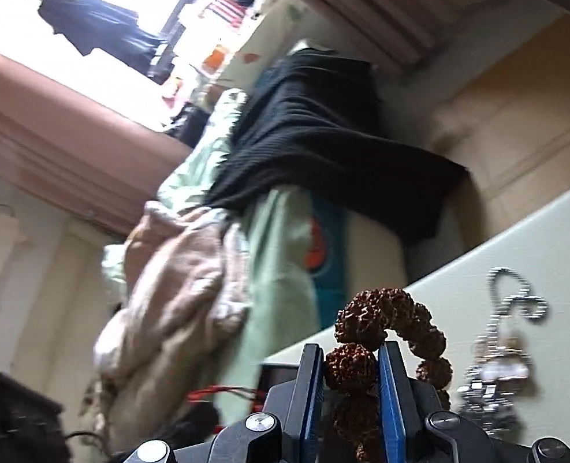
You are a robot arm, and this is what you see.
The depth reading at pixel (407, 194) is 77.9 cm.
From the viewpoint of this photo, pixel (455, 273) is 22.5 cm away.
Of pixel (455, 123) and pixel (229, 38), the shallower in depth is pixel (455, 123).
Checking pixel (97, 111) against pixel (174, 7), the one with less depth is pixel (97, 111).
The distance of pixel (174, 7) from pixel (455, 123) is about 208.1 cm.
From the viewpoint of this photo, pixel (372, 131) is 97.2 cm away.
